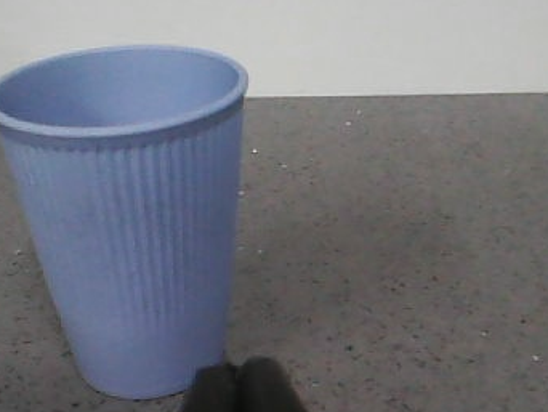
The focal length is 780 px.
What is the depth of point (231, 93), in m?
0.238
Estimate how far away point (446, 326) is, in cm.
30.4
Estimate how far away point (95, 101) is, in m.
0.292
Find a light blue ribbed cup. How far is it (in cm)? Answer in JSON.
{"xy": [119, 137], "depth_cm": 21.5}
